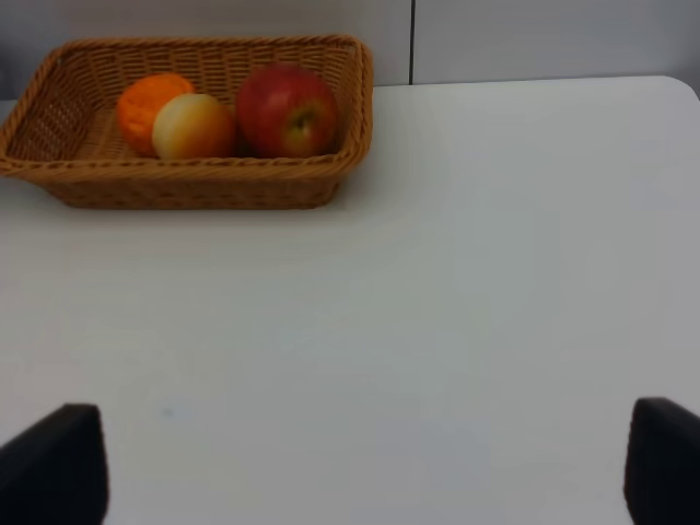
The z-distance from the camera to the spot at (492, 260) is 0.514 meters.
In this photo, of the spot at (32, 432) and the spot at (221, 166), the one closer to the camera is the spot at (32, 432).
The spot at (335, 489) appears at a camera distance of 0.392 meters.
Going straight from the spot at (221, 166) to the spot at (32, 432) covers 0.409 meters.
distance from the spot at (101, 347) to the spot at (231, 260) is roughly 0.116 meters
